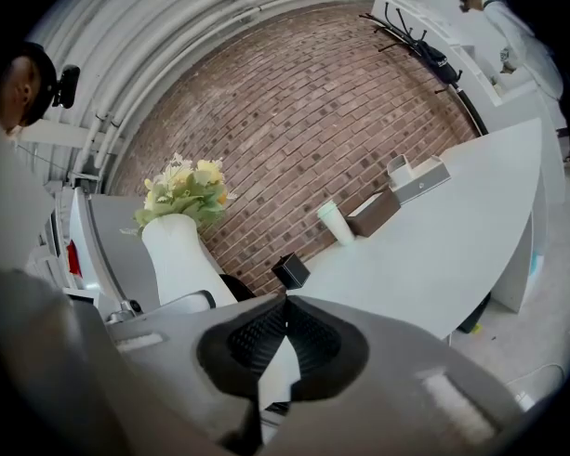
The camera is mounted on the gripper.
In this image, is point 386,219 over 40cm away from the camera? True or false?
True
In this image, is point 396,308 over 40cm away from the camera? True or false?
False
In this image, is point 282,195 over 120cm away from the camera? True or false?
False
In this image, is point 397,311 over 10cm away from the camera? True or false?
True
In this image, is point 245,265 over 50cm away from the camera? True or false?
True
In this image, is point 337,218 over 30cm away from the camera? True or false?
True
